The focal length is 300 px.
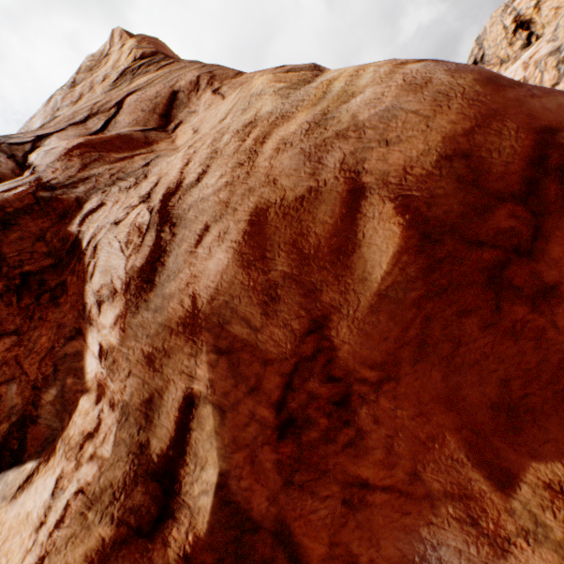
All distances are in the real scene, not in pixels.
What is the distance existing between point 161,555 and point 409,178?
17.5 ft

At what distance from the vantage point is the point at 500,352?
338 centimetres

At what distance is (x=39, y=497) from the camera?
14.1ft

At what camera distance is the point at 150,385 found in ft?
14.4

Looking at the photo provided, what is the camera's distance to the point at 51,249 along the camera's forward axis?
610 centimetres

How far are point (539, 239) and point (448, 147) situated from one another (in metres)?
1.46

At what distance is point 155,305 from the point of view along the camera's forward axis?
4.49m

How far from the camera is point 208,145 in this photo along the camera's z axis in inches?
217

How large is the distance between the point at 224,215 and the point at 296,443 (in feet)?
10.5

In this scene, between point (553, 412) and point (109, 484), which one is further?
point (109, 484)

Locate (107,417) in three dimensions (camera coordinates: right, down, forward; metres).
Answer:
(-2.69, 2.09, 4.66)

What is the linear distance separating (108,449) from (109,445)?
0.16 feet

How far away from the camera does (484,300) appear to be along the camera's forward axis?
3349mm

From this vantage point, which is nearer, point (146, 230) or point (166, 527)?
point (166, 527)

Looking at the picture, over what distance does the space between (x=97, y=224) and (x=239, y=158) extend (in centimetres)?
301

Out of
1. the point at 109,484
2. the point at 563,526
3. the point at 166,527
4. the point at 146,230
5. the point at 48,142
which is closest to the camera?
the point at 563,526

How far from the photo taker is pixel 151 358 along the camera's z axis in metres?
4.41

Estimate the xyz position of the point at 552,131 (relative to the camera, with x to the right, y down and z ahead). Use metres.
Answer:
(3.14, -1.75, 3.43)

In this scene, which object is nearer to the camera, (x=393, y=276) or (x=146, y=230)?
(x=393, y=276)

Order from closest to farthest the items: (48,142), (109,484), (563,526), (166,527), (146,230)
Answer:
1. (563,526)
2. (166,527)
3. (109,484)
4. (146,230)
5. (48,142)

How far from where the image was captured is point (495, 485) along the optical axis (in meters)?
3.26

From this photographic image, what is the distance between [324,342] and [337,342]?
164 mm

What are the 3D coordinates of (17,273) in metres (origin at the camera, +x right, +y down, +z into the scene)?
(-5.07, -0.17, 5.88)
